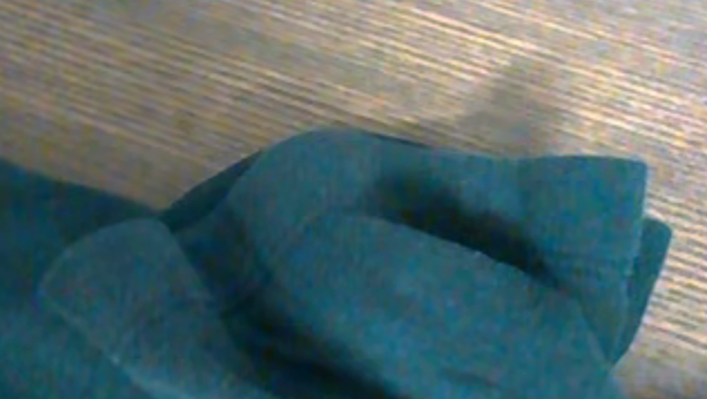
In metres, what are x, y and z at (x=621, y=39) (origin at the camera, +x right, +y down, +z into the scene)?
(0.066, -0.040, 0.199)

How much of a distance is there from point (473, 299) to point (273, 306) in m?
0.048

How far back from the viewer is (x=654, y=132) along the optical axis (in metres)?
0.195

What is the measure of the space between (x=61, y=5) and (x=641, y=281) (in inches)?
6.51

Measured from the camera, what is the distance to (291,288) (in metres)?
0.177

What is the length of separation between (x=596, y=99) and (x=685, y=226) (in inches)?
1.48

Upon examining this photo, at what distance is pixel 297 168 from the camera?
0.605ft

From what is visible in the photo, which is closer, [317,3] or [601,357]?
[601,357]

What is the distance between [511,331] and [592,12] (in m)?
0.085

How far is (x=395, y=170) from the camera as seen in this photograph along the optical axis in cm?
18.5

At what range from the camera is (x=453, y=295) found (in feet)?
0.574

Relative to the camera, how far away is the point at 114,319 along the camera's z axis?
0.173 meters

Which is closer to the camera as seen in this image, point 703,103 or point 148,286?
point 148,286

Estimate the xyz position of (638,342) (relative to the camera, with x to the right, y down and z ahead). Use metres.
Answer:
(0.067, 0.035, 0.184)

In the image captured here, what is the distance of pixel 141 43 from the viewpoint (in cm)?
19.2

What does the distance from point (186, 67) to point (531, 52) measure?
0.089m

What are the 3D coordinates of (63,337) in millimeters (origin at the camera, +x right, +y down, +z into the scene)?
(-74, 35, 174)

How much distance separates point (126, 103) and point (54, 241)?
4.1 centimetres

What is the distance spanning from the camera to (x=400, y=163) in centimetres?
18.6

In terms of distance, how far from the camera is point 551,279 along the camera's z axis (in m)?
0.180

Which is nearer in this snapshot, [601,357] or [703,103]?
[601,357]
